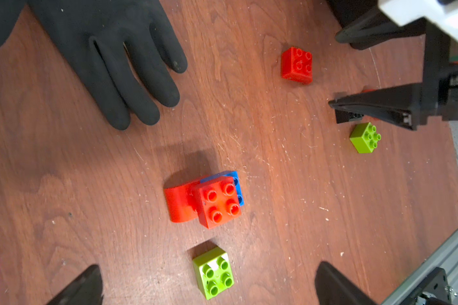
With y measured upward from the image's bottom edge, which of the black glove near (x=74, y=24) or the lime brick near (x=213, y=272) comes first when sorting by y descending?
the black glove
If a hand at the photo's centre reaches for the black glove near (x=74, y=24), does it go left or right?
left
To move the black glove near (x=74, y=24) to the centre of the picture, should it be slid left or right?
right
